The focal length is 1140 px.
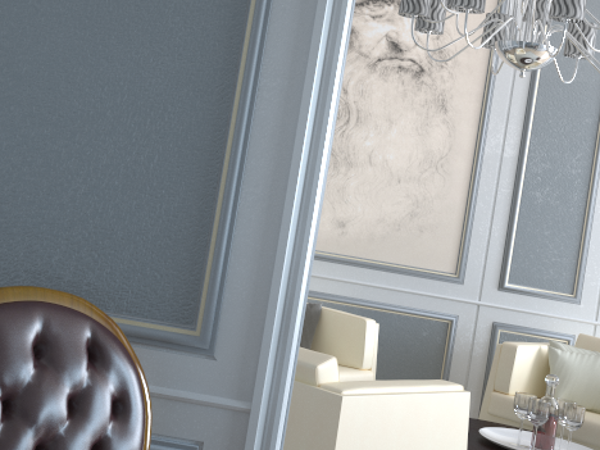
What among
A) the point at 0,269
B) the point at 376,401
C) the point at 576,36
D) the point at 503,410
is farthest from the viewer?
the point at 503,410

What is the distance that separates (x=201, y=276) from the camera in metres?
2.04

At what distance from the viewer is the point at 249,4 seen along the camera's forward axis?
202 centimetres

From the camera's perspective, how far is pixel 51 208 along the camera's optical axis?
2001mm

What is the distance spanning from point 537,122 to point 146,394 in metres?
4.21

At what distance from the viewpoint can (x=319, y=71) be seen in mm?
2051

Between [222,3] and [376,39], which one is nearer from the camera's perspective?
[222,3]

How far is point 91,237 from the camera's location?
2.01 metres

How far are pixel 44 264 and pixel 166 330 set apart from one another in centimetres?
25

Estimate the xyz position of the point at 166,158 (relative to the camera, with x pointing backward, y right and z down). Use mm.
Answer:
(-2019, -239, -118)

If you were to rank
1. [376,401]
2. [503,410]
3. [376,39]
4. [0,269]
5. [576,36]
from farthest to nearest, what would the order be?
[376,39] > [503,410] > [576,36] > [376,401] > [0,269]

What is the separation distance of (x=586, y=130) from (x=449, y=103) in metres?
0.70

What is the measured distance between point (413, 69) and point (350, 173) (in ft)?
2.00

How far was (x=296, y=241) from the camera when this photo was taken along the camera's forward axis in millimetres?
2066

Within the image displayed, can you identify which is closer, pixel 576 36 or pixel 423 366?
pixel 576 36

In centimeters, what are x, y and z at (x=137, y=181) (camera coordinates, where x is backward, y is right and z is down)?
(-201, -29, -8)

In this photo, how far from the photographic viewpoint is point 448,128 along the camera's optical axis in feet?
19.0

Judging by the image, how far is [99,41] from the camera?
6.55 feet

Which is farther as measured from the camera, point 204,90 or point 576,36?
point 576,36

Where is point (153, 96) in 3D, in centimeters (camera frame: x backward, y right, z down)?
(-201, -26, -23)

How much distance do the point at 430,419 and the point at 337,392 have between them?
43 centimetres

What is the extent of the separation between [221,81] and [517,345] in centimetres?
342

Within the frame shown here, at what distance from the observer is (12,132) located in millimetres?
1987
